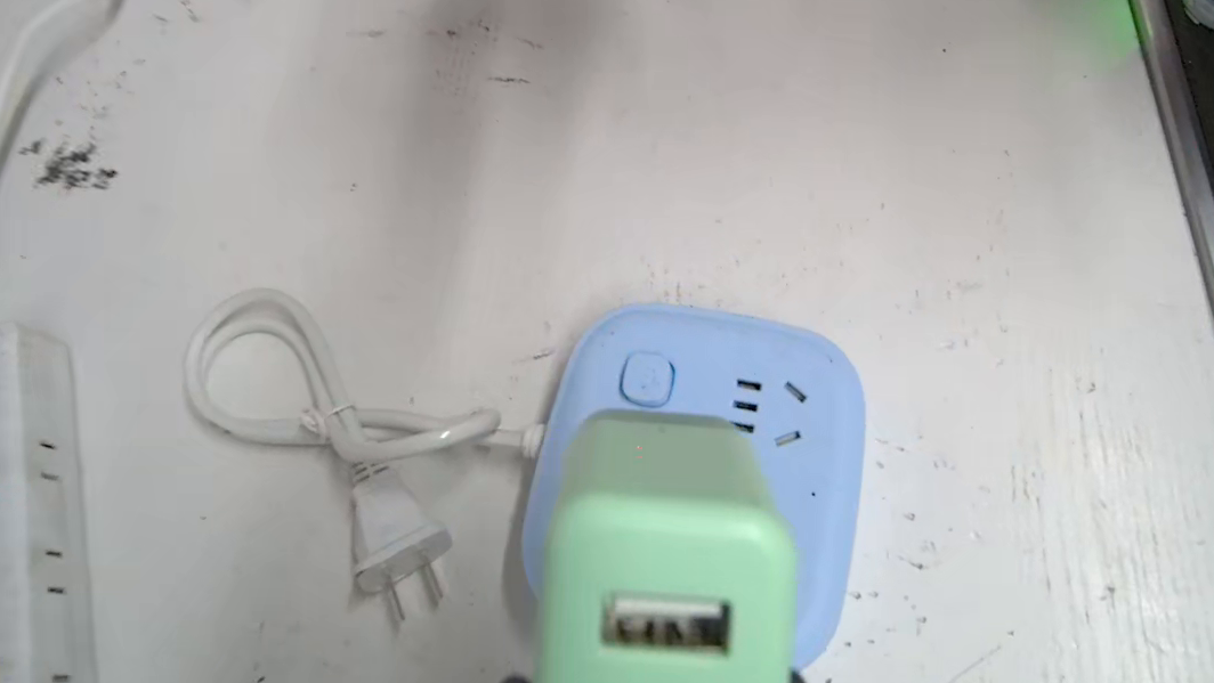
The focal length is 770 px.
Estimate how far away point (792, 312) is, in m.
0.279
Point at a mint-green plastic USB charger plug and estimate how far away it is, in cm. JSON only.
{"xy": [670, 551], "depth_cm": 7.4}
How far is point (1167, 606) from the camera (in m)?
0.220
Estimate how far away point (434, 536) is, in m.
0.262
